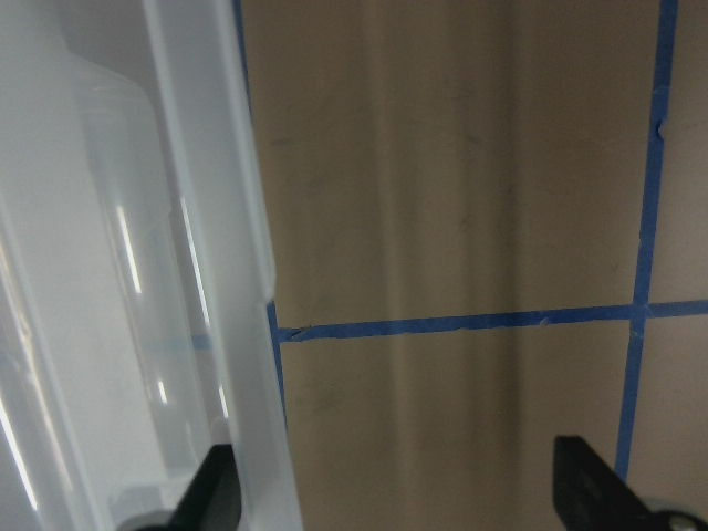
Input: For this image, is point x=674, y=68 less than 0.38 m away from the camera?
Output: Yes
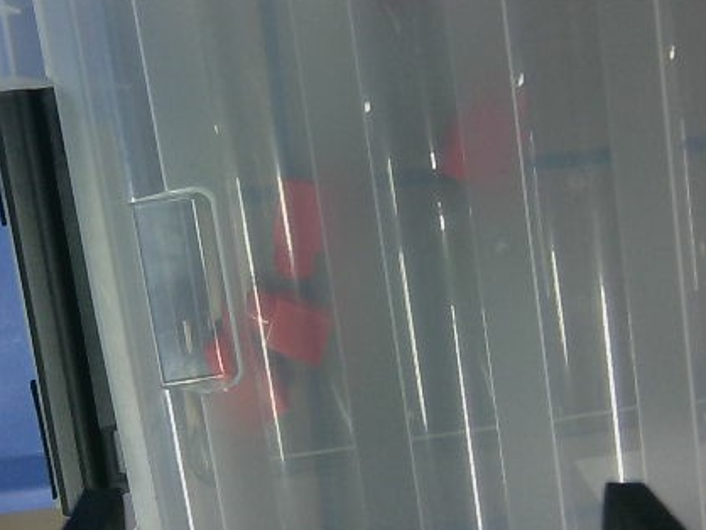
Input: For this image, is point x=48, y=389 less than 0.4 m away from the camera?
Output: Yes
